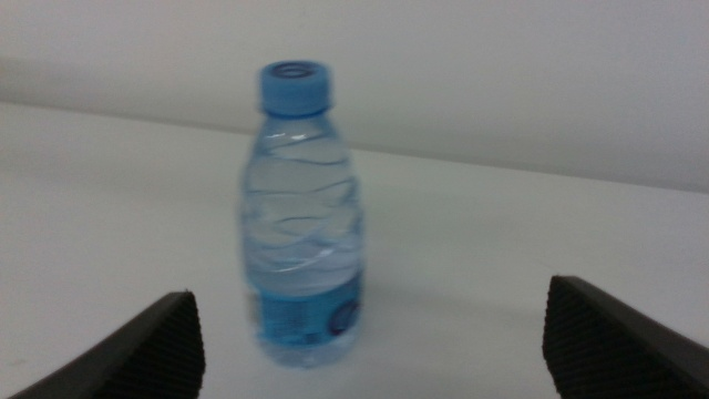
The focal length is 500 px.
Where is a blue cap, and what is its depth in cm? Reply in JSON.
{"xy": [294, 79], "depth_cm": 23.2}
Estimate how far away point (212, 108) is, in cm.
59.4
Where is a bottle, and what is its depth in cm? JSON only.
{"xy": [308, 284], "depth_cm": 24.9}
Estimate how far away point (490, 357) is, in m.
0.296
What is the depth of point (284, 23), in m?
0.524
